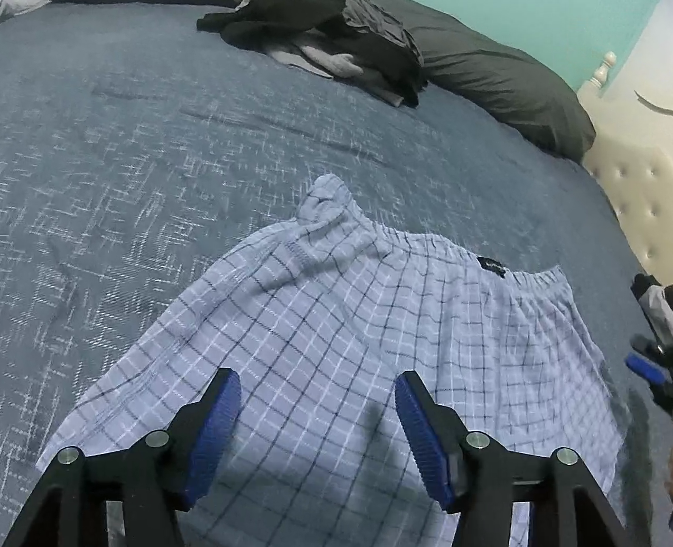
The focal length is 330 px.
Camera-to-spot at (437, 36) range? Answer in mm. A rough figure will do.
The spot at (437, 36) is at a depth of 674 mm.

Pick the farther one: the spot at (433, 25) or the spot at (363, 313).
Of the spot at (433, 25) and the spot at (363, 313), the one with the larger depth is the spot at (433, 25).

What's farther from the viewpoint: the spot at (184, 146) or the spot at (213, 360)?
Comparing how far the spot at (184, 146) and the spot at (213, 360) are from the camera, the farther is the spot at (184, 146).

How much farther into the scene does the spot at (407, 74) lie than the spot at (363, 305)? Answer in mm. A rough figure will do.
Measured from the camera, the spot at (407, 74) sits behind the spot at (363, 305) by 267 mm.

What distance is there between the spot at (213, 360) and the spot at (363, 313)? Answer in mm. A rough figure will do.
Straight-line distance, the spot at (213, 360) to the spot at (363, 313): 86 mm.

